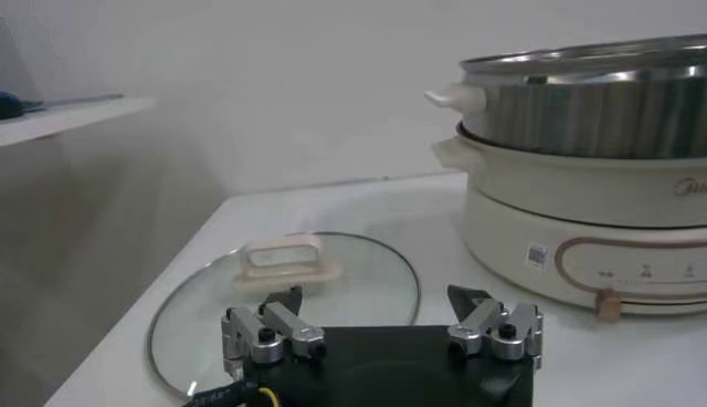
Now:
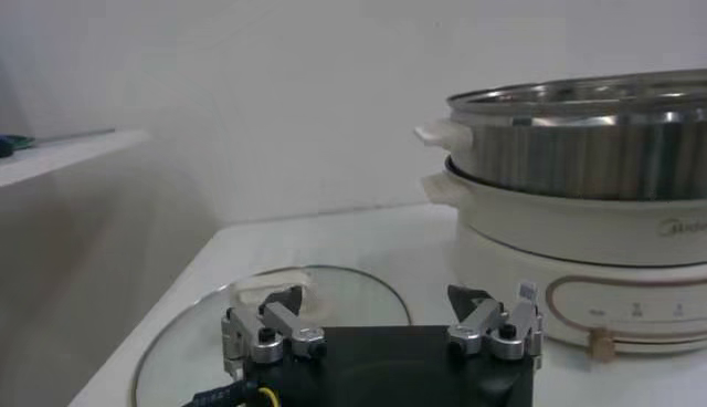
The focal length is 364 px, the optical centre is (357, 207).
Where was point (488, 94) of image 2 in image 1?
[502, 60]
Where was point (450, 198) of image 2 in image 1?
[460, 162]
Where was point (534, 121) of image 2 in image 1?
[549, 78]
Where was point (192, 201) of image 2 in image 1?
[200, 171]
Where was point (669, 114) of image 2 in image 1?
[692, 69]
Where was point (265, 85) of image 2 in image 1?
[272, 51]
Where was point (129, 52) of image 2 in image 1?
[133, 16]
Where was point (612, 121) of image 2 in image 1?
[631, 76]
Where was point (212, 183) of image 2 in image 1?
[219, 152]
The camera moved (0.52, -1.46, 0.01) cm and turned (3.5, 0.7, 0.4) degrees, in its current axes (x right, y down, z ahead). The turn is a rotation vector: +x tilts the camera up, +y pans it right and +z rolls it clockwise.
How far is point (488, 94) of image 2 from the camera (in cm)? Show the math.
Match in image 1: (502, 60)
Lens distortion: small
Without the rotation = (502, 60) rotated by (-3.5, -0.7, -0.4) degrees = (493, 85)
Parallax in y = 85 - 94 = -9 px, too small to triangulate
Depth by eye ≈ 47.8 cm
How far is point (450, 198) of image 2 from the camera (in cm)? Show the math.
Match in image 1: (460, 162)
Lens distortion: small
Without the rotation = (460, 162) rotated by (-3.5, -0.7, -0.4) degrees = (454, 184)
Parallax in y = 184 - 198 = -14 px
Pixels from centre = 184 - 207 = -23 px
Depth = (focal length * move down - pixels from centre * move ahead) / parallax = (364 * (-1.46) - (-23) * 0.01) / (-14) = (-531.44 - (-0.23)) / (-14) = -531.21 / (-14) = 37.9 cm
